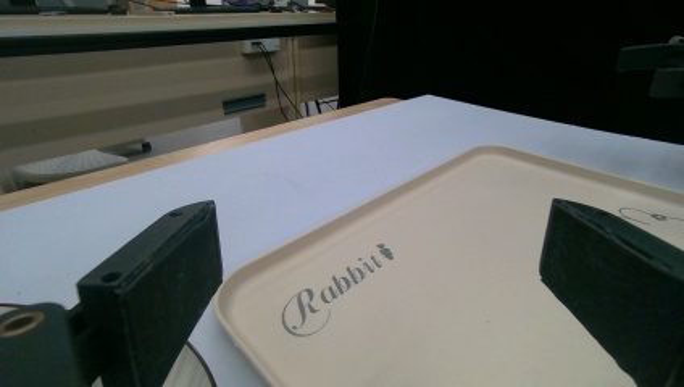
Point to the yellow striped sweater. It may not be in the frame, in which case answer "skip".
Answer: skip
Find the real distance, not the image one, between the point at (33,297) and the point at (404,173). Give it in mm.
Answer: Roughly 327 millimeters
Compute the depth of the point at (363,115) in camera coordinates. Give it in mm.
Answer: Roughly 582 millimeters
